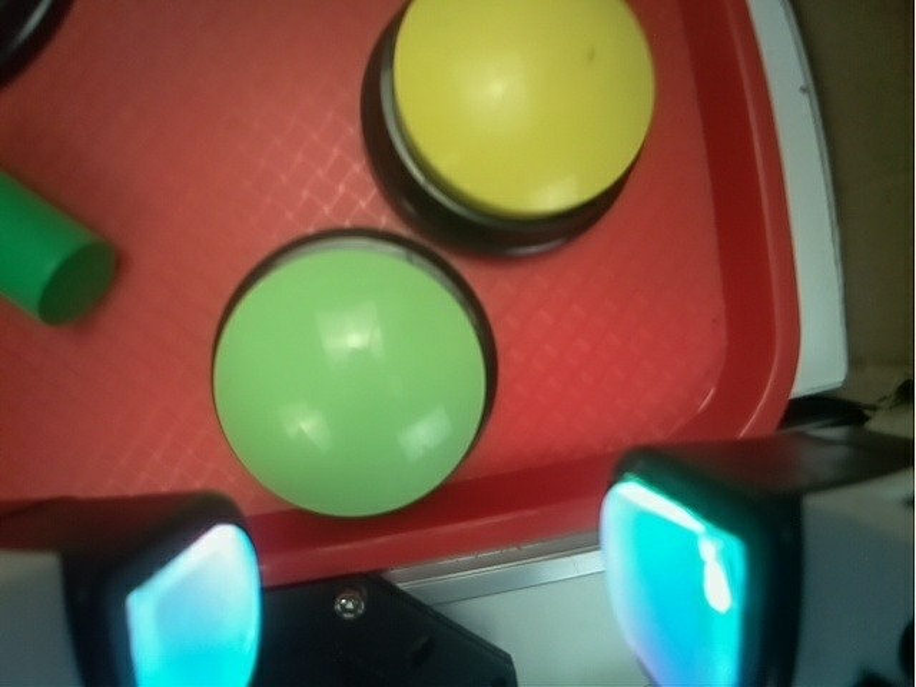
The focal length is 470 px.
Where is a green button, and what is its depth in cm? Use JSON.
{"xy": [351, 388], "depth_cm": 12.1}
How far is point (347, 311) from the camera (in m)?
0.12
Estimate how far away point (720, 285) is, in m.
0.17
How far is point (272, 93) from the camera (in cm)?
14.7
